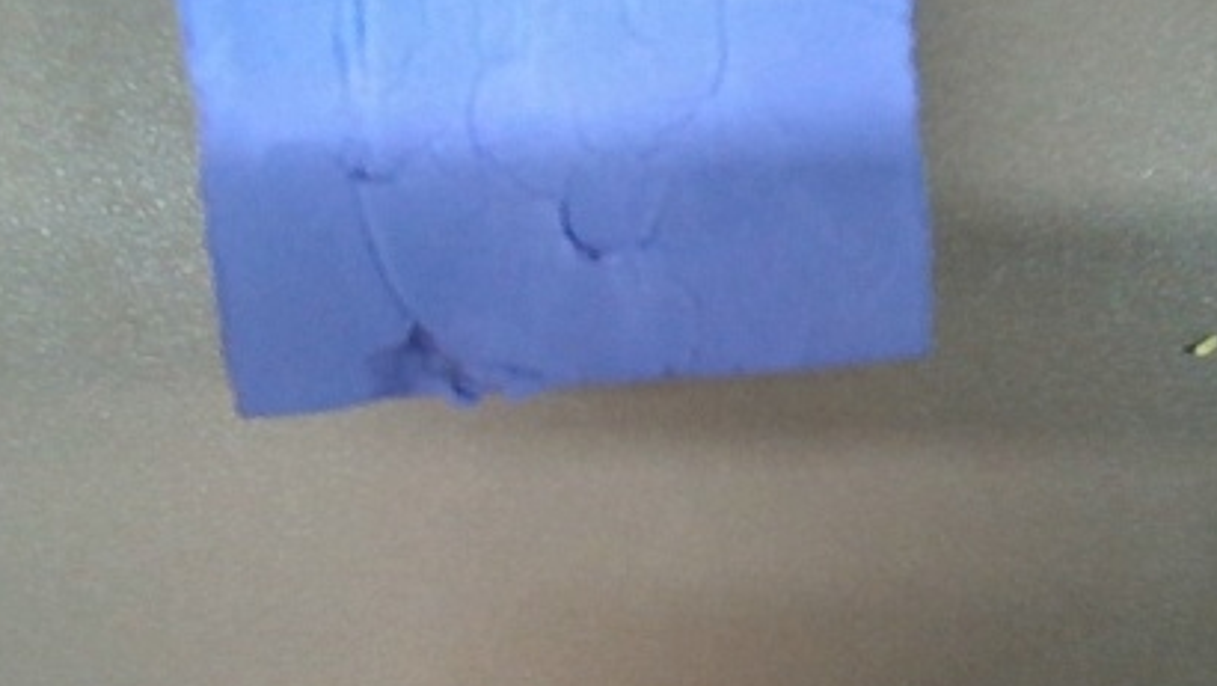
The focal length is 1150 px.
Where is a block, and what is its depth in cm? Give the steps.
Location: (553, 43)
Edge pixels: (197, 95), (910, 42)
Apparent span = sqrt((910 - 197)^2 + (95 - 42)^2) = 715 px
Real span ≈ 6.0 cm
Depth = focal length * real span / apparent span = 1150 * 6.0 / 715 = 9.7 cm
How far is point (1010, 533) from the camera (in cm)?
16.2
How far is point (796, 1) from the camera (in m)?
0.10
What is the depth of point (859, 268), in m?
0.10
